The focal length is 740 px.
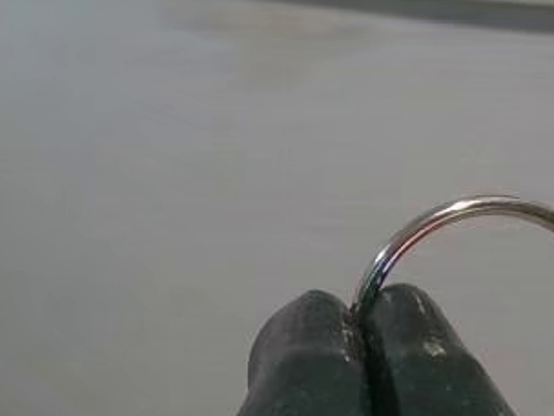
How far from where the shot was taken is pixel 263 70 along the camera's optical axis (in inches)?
17.31

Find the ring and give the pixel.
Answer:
(507, 316)

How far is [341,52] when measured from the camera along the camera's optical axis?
418mm

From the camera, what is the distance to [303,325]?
0.278 feet

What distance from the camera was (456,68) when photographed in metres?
0.396

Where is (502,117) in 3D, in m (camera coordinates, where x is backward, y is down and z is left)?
(-0.393, -0.047, -0.119)

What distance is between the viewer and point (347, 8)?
0.409 metres

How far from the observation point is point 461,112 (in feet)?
1.315

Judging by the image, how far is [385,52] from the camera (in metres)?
0.408

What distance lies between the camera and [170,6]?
17.71 inches
